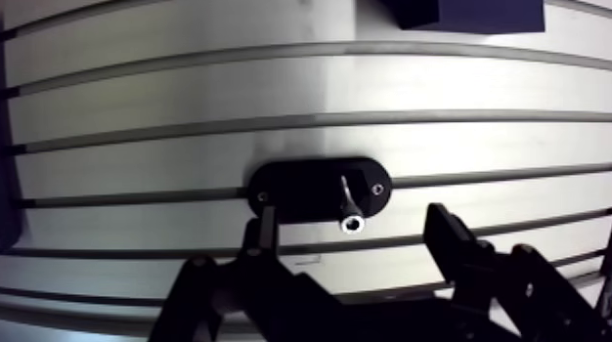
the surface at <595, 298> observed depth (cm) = 31.6
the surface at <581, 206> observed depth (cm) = 29.6
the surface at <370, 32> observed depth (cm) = 24.5
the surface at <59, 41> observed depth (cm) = 23.1
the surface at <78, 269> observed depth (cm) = 28.7
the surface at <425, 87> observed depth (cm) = 25.8
